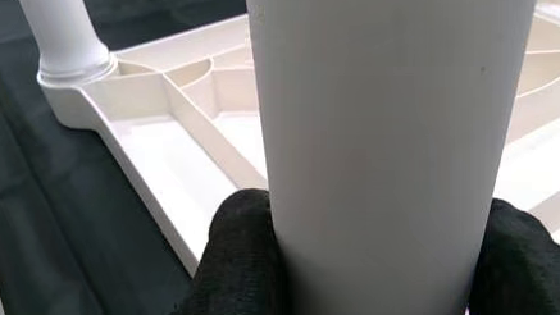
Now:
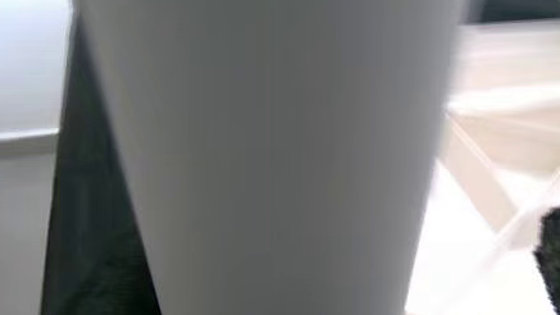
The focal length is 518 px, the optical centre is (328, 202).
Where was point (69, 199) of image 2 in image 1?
out of view
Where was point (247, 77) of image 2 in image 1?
out of view
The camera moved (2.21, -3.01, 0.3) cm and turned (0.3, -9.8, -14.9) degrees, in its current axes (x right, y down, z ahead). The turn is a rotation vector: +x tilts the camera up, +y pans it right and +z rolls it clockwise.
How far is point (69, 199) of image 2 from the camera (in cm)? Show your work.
Match in image 1: out of view, so can't triangulate
Depth ≈ 31.5 cm
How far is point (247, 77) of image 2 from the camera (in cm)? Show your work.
Match in image 1: out of view, so can't triangulate
Depth ≈ 4.8 cm
